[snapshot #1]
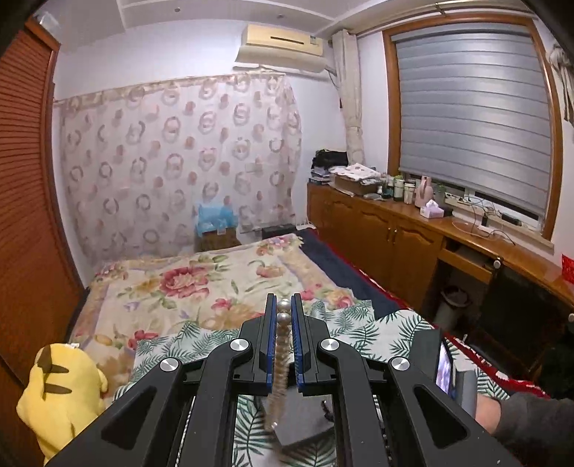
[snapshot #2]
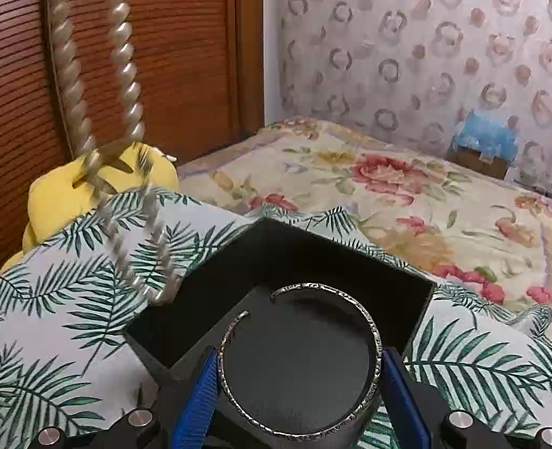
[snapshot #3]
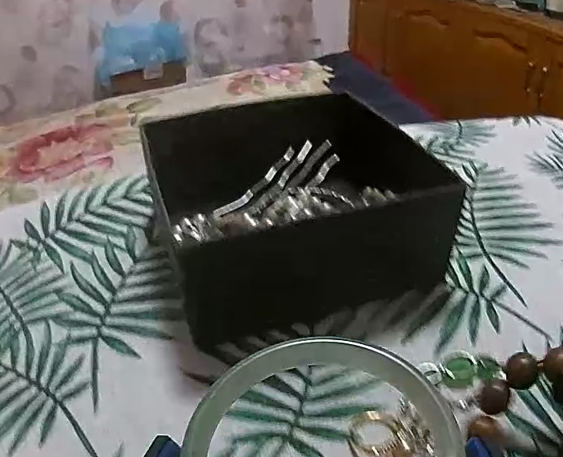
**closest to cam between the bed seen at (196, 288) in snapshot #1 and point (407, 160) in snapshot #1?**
The bed seen at (196, 288) in snapshot #1.

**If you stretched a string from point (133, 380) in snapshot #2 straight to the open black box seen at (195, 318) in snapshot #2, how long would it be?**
Around 0.2 feet.

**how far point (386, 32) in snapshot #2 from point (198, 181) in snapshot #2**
Around 5.0 feet.

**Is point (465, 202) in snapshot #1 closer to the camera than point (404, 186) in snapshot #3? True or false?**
False.

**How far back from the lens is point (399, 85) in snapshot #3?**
Around 6.6 feet.

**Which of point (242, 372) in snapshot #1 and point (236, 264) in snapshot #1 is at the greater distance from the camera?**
Point (236, 264) in snapshot #1.

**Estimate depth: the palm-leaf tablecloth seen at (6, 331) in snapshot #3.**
Around 0.7 feet.

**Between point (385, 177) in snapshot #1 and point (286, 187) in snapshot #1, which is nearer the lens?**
Point (385, 177) in snapshot #1.

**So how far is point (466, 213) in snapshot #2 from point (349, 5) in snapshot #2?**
Around 5.0 feet.

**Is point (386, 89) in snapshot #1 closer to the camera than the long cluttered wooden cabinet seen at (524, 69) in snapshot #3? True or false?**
False.

